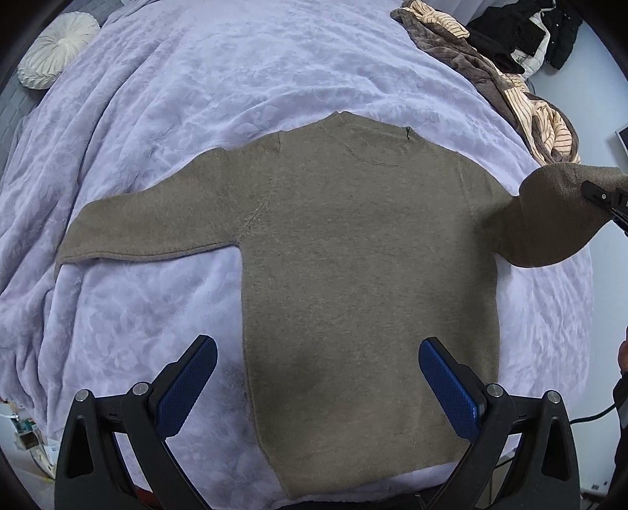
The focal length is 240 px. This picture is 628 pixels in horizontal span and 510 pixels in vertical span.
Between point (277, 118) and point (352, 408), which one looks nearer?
point (352, 408)

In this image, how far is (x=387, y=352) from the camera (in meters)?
0.294

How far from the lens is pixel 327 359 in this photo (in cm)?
28.4

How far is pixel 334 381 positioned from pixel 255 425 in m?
0.119

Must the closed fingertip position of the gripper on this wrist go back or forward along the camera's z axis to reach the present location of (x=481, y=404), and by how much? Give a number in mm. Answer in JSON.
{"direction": "back", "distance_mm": 75}

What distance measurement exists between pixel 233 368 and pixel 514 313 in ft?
1.570

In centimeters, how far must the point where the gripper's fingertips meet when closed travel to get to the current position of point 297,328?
16.3

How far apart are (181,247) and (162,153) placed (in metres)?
0.186

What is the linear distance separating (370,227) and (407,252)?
6.4cm

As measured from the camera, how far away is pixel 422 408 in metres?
0.282

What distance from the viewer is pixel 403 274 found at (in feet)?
1.045

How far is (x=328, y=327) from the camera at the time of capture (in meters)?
0.292

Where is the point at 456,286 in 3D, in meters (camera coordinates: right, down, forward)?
(0.215, 0.029, 0.324)

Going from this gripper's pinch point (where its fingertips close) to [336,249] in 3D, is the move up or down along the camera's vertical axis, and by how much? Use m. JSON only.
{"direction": "up", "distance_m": 0.058}

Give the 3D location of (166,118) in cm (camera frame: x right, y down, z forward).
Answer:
(-26.8, -26.9, 31.1)

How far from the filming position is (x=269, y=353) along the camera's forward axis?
0.906ft

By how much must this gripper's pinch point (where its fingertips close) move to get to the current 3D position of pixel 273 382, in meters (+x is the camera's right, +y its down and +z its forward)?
(-0.051, 0.105, 0.139)

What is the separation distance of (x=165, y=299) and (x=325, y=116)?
372 mm

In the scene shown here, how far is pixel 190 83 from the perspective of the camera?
328 mm

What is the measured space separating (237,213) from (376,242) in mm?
191

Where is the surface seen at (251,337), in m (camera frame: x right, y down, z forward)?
(-0.077, 0.084, 0.277)

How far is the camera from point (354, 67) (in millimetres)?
378

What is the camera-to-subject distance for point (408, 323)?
0.305 metres

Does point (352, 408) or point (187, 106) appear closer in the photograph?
point (352, 408)
